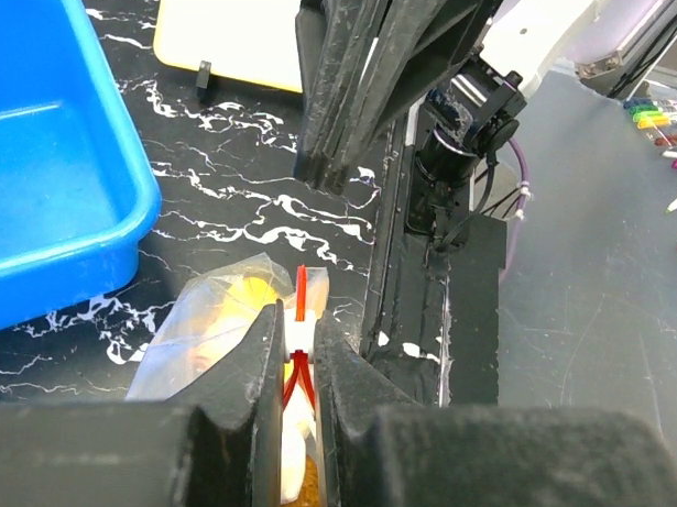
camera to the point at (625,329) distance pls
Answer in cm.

51.2cm

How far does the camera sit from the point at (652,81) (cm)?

73.8cm

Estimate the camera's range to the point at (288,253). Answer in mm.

473mm

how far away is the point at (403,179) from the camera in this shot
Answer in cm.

54.5cm

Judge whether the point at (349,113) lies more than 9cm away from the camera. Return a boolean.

True

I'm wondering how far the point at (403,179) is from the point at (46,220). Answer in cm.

37.1cm

